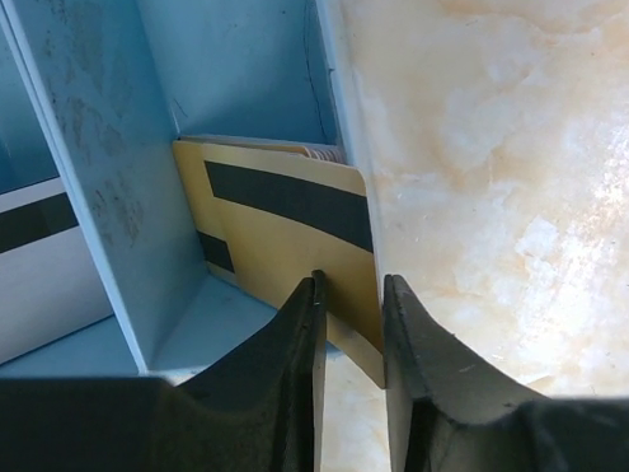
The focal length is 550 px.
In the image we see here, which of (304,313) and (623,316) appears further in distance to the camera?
(623,316)

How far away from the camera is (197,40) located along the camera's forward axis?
199mm

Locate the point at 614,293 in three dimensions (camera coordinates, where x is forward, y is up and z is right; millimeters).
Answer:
(212, -23, 121)

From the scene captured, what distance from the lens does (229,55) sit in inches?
7.86

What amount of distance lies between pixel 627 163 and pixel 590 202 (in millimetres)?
19

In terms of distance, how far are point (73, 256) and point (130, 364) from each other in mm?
45

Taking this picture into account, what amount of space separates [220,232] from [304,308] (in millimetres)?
83

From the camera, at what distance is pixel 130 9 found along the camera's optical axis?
190 millimetres

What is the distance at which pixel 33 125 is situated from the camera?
0.728ft

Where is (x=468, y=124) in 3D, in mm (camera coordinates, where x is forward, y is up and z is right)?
(195, 41, 56)

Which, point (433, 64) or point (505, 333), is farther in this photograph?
point (505, 333)

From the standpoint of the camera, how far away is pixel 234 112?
0.682 ft

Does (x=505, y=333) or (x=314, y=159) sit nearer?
(x=314, y=159)

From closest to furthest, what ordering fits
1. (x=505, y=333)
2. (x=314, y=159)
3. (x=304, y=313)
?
(x=304, y=313) → (x=314, y=159) → (x=505, y=333)

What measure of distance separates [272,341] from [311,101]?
0.124 m

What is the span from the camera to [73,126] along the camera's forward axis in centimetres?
14.8

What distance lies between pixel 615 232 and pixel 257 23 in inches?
6.09

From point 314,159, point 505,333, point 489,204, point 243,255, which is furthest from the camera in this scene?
point 505,333

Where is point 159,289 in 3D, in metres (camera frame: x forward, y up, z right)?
(0.178, -0.017, -0.048)

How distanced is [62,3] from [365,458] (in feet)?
0.746

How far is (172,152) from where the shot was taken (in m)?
0.203

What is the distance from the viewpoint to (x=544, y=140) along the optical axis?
19.3 centimetres

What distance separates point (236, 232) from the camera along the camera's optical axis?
0.183 metres
